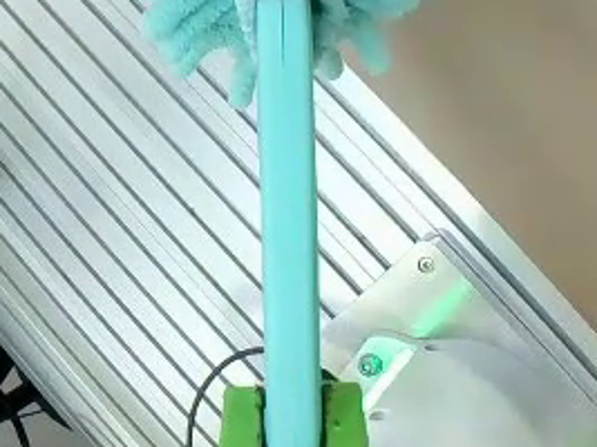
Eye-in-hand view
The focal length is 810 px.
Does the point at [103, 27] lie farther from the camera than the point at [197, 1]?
yes
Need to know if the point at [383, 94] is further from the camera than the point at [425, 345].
no
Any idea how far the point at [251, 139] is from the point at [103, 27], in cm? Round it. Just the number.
15
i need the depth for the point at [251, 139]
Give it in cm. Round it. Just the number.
56
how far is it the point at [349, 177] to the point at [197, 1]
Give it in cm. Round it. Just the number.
40
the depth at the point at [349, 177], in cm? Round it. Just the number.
54
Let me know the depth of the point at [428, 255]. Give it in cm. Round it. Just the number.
53
